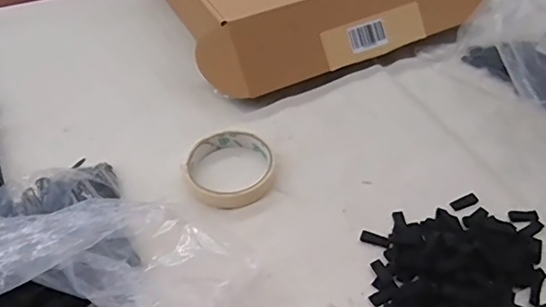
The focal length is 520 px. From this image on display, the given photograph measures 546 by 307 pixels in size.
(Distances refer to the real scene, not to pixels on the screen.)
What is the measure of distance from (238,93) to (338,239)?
205 millimetres

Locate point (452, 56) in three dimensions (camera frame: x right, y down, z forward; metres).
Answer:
(0.225, -0.122, 0.637)

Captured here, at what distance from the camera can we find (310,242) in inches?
17.76

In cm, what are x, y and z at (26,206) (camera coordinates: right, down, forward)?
(-19.5, 4.2, 42.3)

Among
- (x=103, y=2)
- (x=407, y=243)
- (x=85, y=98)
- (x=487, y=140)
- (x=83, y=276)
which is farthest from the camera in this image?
(x=103, y=2)

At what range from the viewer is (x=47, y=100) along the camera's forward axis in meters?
0.60

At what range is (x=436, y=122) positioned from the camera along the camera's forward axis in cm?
55.5

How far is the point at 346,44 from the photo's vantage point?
0.60 metres

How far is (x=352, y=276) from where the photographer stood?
0.42 metres

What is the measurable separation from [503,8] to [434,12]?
0.11 meters

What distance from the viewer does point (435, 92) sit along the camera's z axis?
58.9 centimetres

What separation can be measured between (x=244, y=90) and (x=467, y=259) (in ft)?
0.95

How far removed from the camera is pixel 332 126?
0.55m

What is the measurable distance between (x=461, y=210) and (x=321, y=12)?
275 millimetres

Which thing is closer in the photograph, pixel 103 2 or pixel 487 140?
pixel 487 140

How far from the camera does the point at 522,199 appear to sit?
0.48m

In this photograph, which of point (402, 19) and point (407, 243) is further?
point (402, 19)

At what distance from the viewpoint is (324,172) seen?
1.645 feet

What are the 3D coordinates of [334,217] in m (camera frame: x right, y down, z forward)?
(0.056, 0.059, 0.466)

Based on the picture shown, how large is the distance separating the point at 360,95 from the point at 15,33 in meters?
0.45

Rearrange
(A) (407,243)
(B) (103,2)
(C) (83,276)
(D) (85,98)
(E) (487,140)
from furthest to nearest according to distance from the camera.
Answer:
(B) (103,2) → (D) (85,98) → (E) (487,140) → (A) (407,243) → (C) (83,276)

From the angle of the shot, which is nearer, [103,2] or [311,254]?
[311,254]

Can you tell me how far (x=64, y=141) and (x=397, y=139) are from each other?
348 mm
